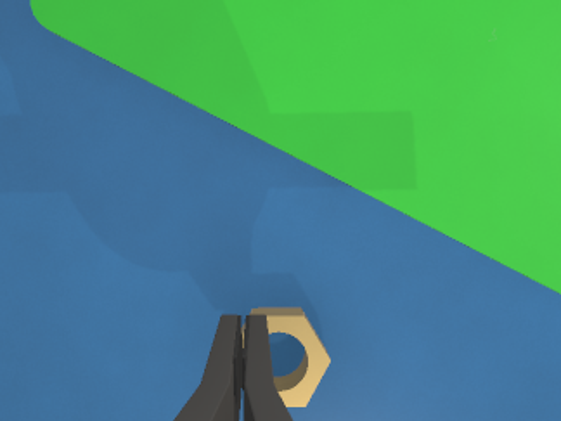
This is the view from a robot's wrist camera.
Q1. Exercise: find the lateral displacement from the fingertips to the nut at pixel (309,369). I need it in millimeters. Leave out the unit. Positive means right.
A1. 18

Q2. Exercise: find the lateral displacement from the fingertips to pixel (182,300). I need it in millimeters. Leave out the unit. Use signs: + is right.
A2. -20

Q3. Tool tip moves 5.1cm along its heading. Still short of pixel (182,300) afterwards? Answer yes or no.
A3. no

